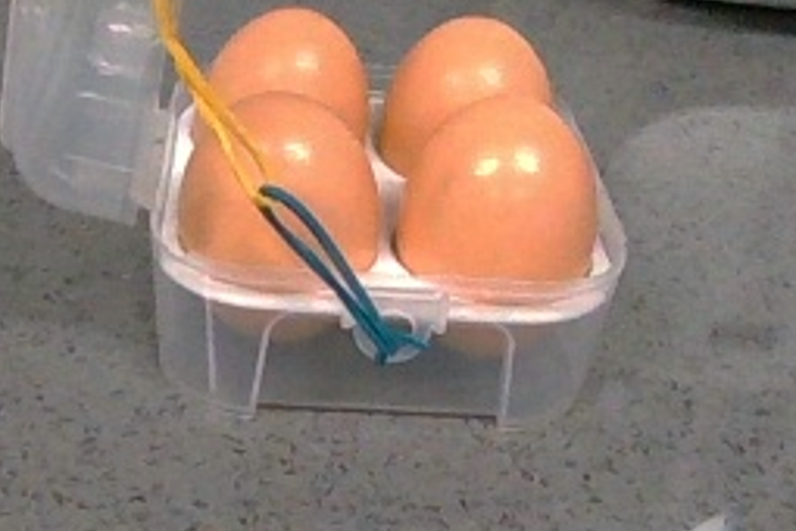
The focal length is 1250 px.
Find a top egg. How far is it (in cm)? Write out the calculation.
Location: (472, 60)
Opposite edges: (381, 121), (529, 47)
Span in pixels = sqrt((529 - 381)^2 + (121 - 47)^2) = 165 px
Real span ≈ 3.9 cm
Depth = focal length * real span / span in pixels = 1250 * 3.9 / 165 = 29.5 cm
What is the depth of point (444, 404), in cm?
26.7
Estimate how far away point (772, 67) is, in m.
0.444
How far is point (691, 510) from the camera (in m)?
0.250
